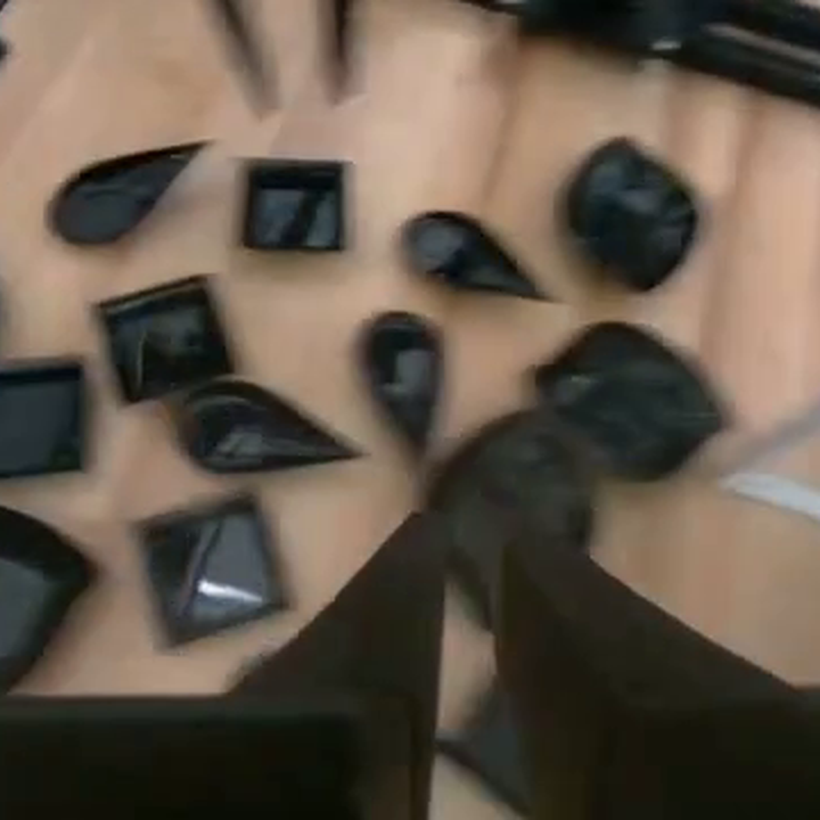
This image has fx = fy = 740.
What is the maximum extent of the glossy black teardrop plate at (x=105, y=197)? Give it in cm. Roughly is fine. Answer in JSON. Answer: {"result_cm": 9}
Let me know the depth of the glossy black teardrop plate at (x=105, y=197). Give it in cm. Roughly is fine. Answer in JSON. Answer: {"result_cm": 41}
